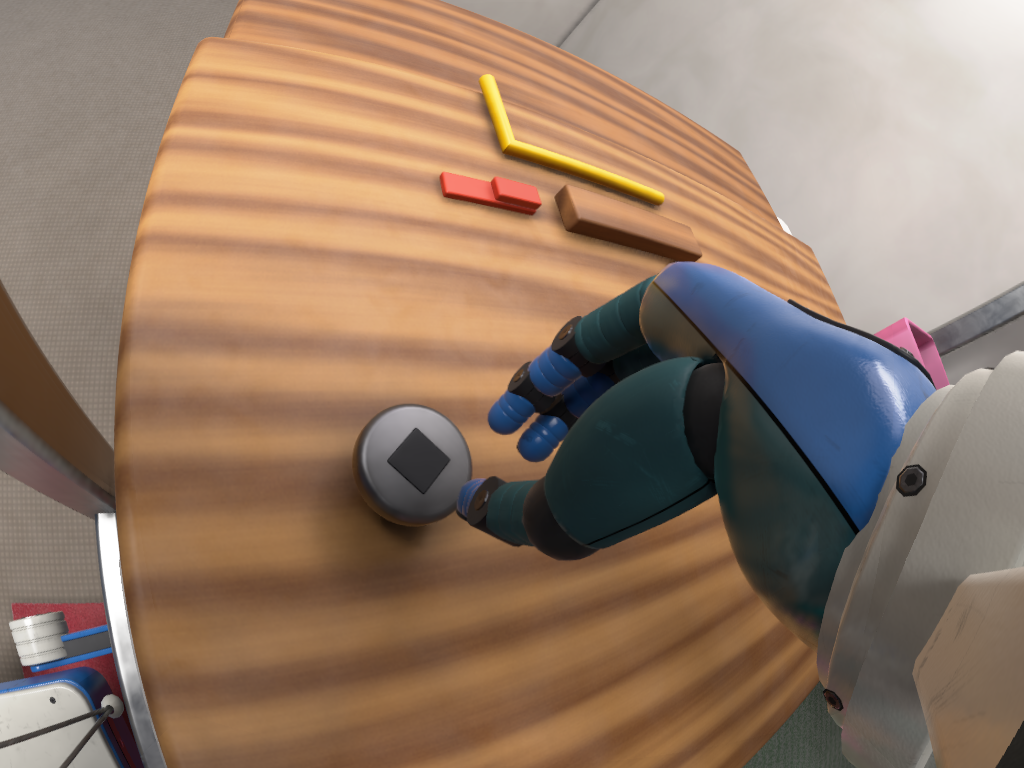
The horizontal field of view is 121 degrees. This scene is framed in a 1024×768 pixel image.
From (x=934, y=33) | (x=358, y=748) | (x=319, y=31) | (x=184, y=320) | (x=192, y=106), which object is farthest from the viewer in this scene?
(x=934, y=33)

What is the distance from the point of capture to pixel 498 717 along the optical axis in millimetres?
209

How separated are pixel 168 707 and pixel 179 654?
0.03 m

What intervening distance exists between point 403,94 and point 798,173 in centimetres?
137.7

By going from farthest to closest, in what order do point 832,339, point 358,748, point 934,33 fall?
point 934,33 > point 358,748 > point 832,339

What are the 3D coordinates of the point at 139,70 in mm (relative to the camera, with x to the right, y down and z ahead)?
(-1117, -940, 935)

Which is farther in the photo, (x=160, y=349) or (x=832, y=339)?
(x=160, y=349)

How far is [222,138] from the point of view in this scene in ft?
0.80

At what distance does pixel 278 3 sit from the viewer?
0.36m

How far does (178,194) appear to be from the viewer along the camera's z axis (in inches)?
8.53

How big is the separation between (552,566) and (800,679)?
0.33m

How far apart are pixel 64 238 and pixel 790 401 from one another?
127.4 centimetres

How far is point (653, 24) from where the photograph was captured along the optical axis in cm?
161.9

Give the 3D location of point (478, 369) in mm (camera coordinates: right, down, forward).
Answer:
(-20, -9, 286)

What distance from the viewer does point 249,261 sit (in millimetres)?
230

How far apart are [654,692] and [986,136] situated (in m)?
1.50

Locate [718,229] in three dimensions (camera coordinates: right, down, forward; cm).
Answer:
(27.1, -20.3, 57.7)

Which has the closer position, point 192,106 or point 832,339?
point 832,339

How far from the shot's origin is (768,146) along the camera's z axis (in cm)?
130.0

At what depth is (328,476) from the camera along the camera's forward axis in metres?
0.21

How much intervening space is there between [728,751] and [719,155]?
3.201ft

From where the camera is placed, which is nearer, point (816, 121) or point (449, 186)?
point (449, 186)

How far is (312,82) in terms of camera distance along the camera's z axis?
0.30 meters
